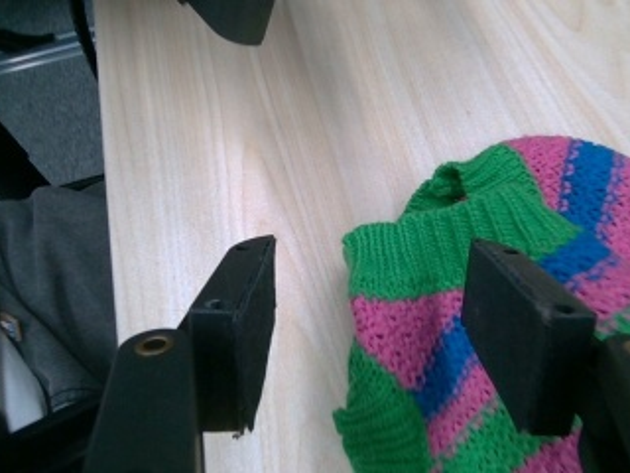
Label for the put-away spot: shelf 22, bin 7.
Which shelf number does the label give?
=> The label gives shelf 22.
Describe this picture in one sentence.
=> A black gripper is held over a colorful striped knitted item lying on a pale wood-grain surface, with grey fabric visible at the left.
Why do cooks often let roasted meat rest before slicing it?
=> Resting helps the meat keep more of its juices when it is cut.
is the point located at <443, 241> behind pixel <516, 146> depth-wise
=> No
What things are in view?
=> Knitted item, wood-grain tabletop, black gripper jaws, grey fabric, floor
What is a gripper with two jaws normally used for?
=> It is used for grasping and holding objects.
